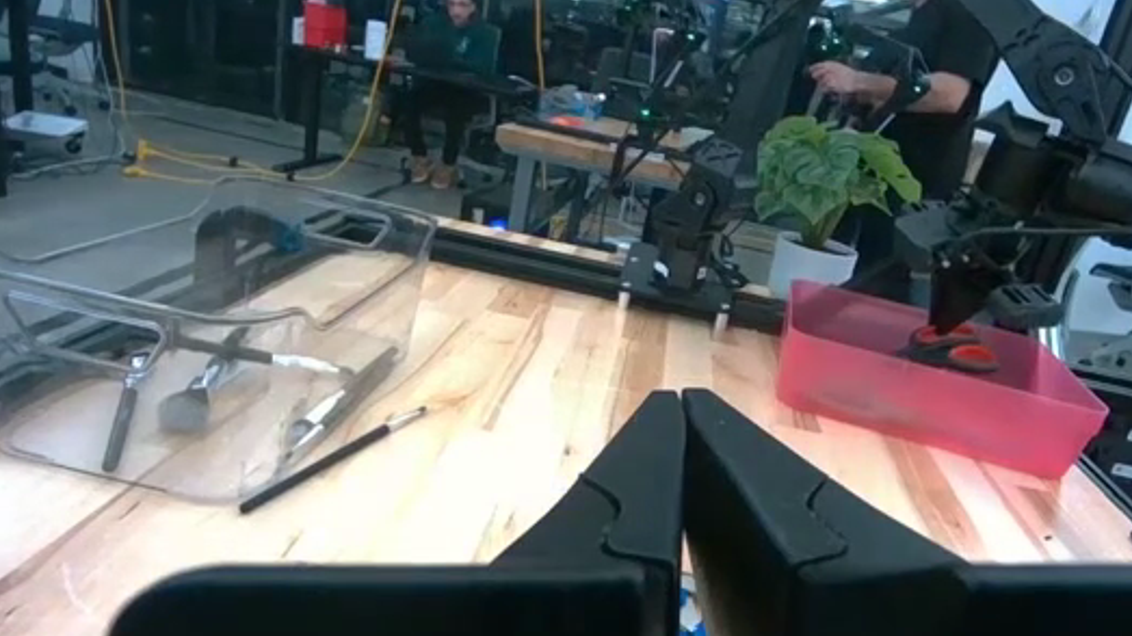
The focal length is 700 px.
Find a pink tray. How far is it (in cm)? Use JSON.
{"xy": [1016, 416], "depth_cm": 57.9}
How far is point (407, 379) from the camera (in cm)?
54.2
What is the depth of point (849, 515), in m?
0.066
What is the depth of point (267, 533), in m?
0.355
